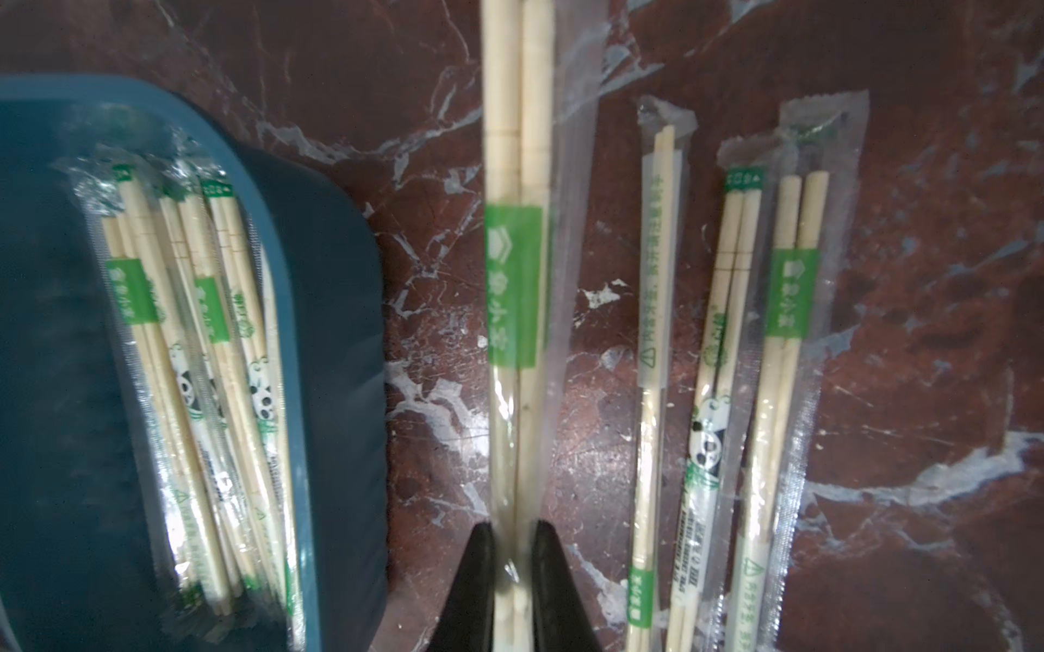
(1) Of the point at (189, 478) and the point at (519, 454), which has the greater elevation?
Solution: The point at (519, 454)
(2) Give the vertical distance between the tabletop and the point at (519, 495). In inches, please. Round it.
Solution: 3 inches
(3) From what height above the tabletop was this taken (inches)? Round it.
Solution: 6 inches
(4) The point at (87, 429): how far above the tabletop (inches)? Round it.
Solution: 1 inch
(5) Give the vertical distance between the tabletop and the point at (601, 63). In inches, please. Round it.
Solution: 0 inches
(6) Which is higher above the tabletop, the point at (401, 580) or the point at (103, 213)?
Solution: The point at (103, 213)
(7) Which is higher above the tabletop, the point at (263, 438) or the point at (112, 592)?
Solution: The point at (112, 592)
